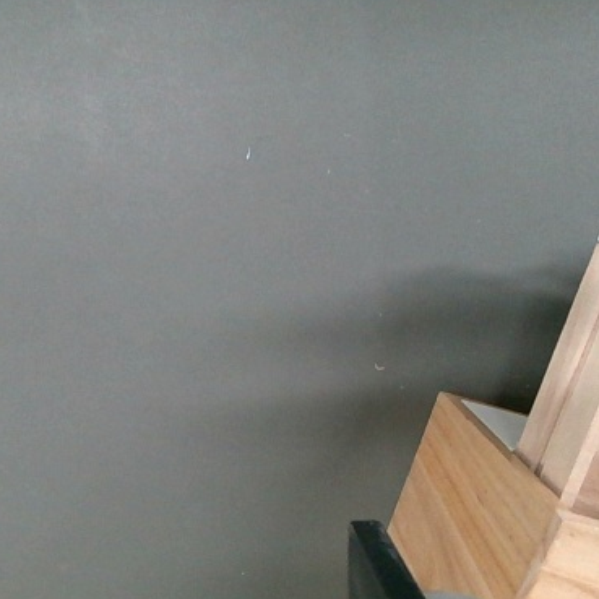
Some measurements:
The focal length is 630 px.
What left-right shift would put the TCP in line with the oak box at (471,517)? In inches, please. A rough figure will do.
=> right: 7 in
How far must you still advance to be level with the oak box at (471,517)? In inches, please. A rough figure will do.
=> roughly 10 in
